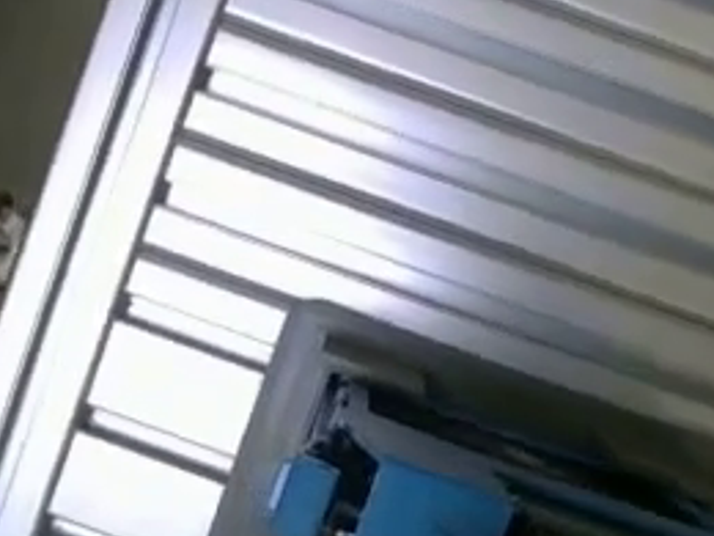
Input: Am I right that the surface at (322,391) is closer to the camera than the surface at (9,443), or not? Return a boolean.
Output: true
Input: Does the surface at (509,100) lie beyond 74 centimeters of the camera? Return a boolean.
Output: false
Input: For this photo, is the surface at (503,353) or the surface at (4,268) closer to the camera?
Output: surface at (503,353)
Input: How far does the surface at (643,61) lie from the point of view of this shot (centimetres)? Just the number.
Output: 35.0
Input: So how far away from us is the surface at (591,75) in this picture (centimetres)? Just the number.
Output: 35.1
